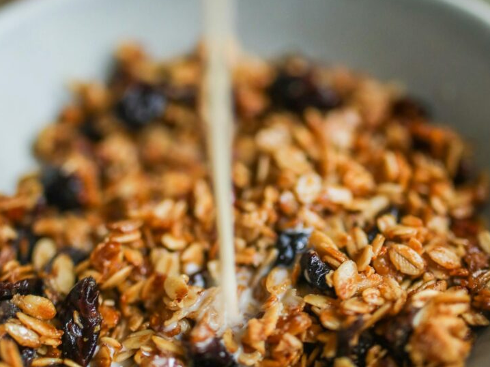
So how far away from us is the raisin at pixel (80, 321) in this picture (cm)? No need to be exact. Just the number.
23
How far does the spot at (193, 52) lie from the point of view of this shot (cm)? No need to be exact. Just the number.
32
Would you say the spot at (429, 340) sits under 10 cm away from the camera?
no
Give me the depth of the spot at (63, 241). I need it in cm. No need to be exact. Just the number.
26
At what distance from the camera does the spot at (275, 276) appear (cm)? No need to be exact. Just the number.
24
